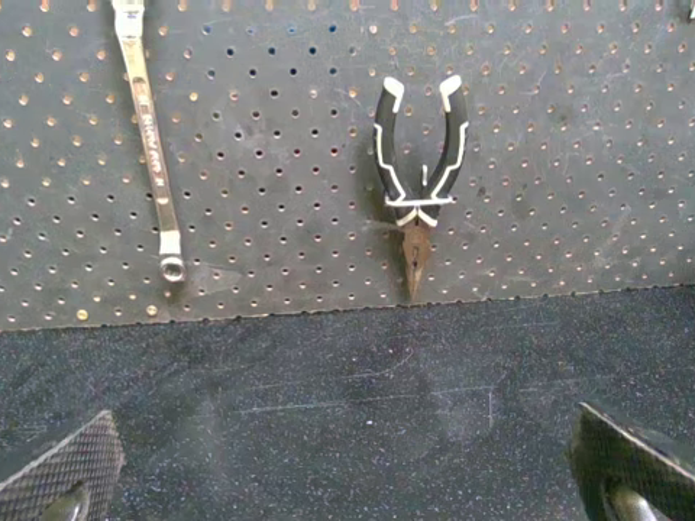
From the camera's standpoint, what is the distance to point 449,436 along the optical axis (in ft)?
0.919

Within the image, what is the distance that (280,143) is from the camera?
0.318 meters

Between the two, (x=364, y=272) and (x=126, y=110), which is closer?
(x=126, y=110)

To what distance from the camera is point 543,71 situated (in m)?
0.325

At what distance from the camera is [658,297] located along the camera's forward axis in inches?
16.09

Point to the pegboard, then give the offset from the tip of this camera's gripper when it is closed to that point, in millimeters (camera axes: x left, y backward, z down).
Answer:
(604, 172), offset (-200, -269, -103)

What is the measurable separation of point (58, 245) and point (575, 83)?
0.382m

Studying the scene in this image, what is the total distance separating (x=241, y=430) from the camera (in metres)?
0.279

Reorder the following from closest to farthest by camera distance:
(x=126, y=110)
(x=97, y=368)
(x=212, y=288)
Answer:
(x=126, y=110) → (x=97, y=368) → (x=212, y=288)

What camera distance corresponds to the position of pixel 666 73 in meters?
0.339

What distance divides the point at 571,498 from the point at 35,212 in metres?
0.373

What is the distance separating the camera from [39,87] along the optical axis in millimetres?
281

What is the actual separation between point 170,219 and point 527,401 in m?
0.271

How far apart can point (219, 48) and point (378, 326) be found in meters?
0.225

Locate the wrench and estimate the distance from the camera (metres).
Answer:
(148, 130), 0.296 metres

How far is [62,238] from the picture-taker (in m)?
0.324

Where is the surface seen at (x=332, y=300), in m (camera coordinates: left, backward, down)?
(0.012, -0.378, 0.032)

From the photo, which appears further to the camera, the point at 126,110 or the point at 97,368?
the point at 97,368

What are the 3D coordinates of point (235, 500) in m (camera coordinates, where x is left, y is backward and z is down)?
(0.059, -0.242, 0.125)
